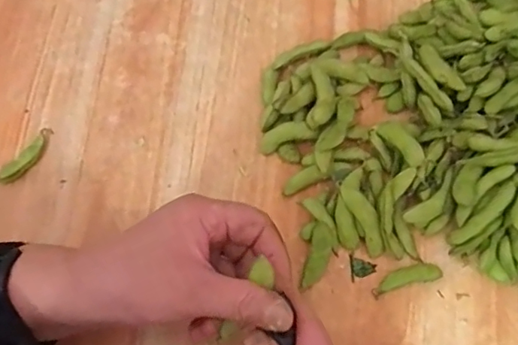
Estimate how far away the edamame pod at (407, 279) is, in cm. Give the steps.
Opposite edges: (373, 290), (442, 272)
True span ≈ 4.9 cm
Span in the image = sqrt((442 - 373)^2 + (290 - 272)^2) = 71 px
Focal length ≈ 520 px
Distance from the camera = focal length * true span / span in the image = 520 * 4.9 / 71 = 35.9 cm
